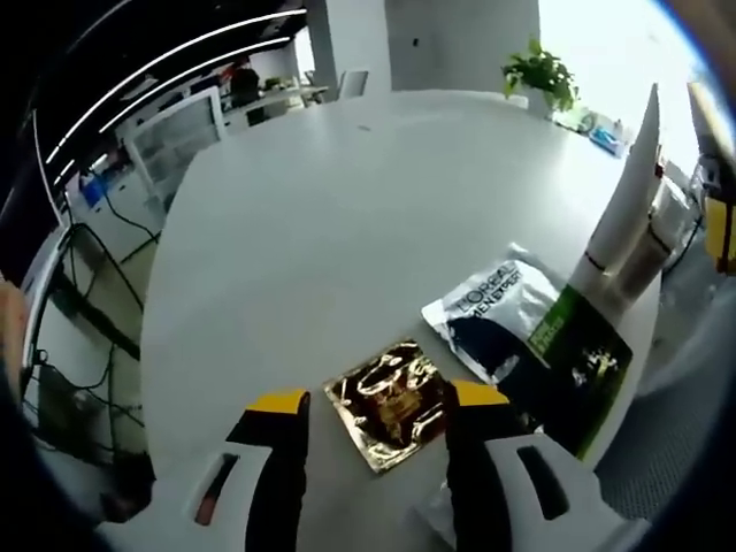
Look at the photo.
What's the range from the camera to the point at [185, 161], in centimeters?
73.9

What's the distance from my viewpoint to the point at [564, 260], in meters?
0.179

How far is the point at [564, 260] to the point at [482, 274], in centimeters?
9.7

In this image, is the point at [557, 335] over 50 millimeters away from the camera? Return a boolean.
True

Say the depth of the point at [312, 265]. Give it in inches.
8.0

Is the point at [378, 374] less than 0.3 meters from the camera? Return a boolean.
True

